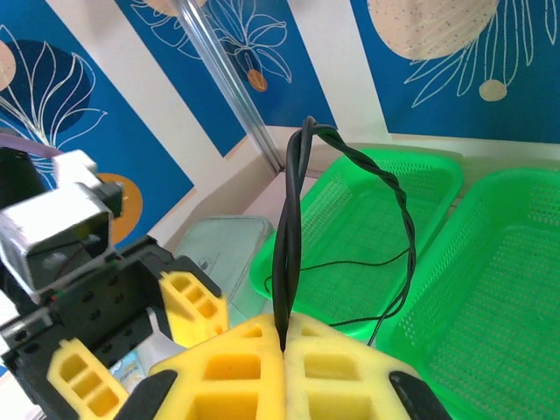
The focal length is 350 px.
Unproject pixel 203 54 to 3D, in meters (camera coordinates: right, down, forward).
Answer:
(-0.176, -0.366, 0.805)

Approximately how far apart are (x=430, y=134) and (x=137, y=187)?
24.37 inches

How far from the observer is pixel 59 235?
0.154m

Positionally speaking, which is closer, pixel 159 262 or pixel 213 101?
pixel 159 262

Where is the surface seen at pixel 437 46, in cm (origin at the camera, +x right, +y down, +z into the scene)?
(22.8, -23.4, 48.9)

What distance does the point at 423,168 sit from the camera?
62.8cm

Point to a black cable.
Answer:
(282,254)

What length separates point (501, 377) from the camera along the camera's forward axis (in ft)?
1.403

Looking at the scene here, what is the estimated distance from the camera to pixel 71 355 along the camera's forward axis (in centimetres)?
16.7

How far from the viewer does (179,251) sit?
775 mm

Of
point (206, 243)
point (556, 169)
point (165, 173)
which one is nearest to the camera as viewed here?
point (556, 169)

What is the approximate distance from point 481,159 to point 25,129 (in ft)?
2.648

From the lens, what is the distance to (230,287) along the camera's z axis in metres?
0.626

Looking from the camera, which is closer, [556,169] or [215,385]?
[215,385]

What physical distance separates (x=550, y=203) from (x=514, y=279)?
0.125m

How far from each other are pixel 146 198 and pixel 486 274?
69.5 cm

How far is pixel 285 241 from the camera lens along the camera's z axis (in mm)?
89

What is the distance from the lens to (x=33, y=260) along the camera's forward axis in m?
0.153
